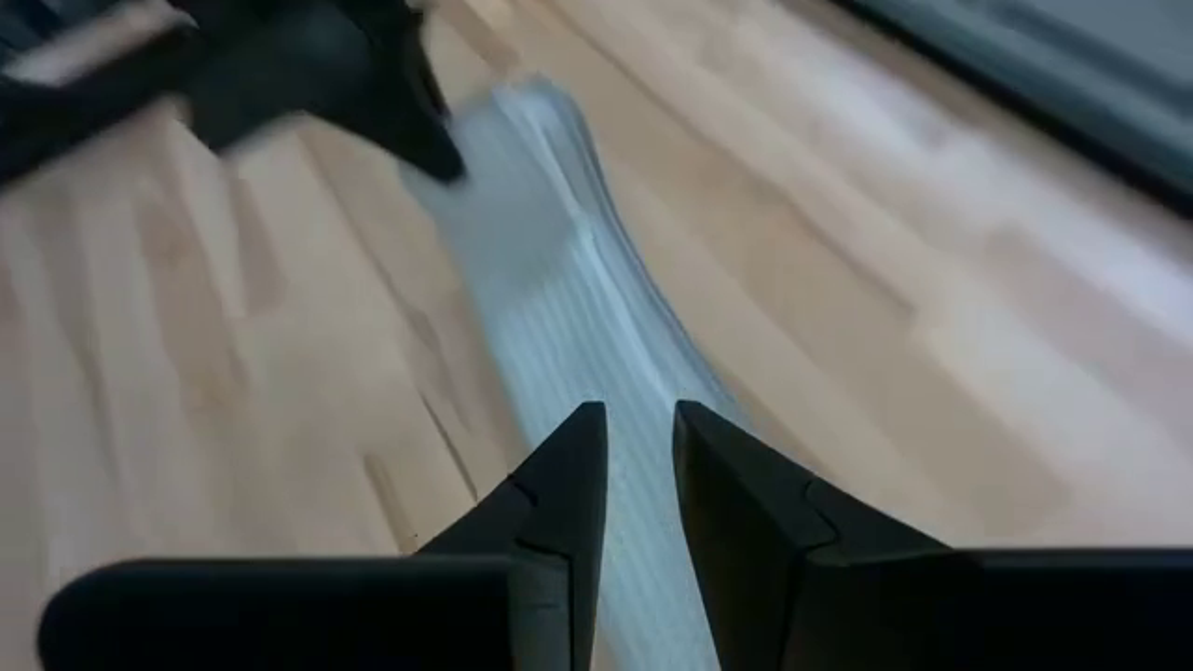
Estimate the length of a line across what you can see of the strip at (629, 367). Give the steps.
Real span ≈ 9.9 cm
Endpoints: (516, 417), (692, 341)
Span in the image = √((692 - 516)² + (417 - 341)²) = 192 px
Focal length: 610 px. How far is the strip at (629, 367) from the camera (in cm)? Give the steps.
Depth = focal length × real span / span in the image = 610 × 9.9 / 192 = 31.5 cm
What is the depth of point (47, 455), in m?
0.363
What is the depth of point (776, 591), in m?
0.067
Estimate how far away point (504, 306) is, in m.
0.347
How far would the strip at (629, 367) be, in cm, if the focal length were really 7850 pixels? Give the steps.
Depth = focal length × real span / span in the image = 7850 × 9.9 / 192 = 404.8 cm
